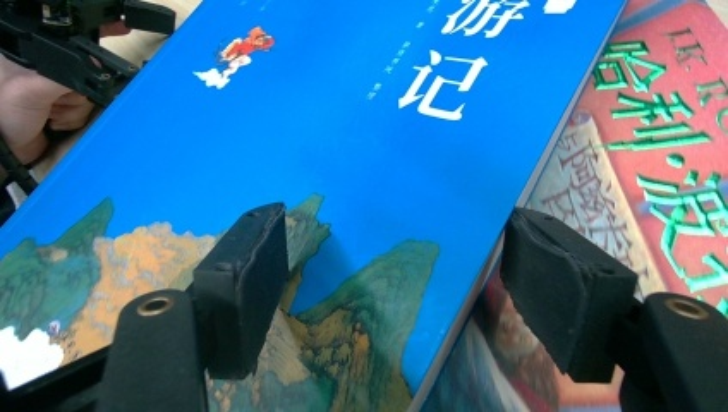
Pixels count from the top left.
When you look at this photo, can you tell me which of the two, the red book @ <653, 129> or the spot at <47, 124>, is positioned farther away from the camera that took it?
the spot at <47, 124>
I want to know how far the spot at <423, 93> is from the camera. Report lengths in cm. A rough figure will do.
14 cm
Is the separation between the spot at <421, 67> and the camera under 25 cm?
yep
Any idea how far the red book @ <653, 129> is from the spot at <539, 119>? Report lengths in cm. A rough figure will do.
5 cm
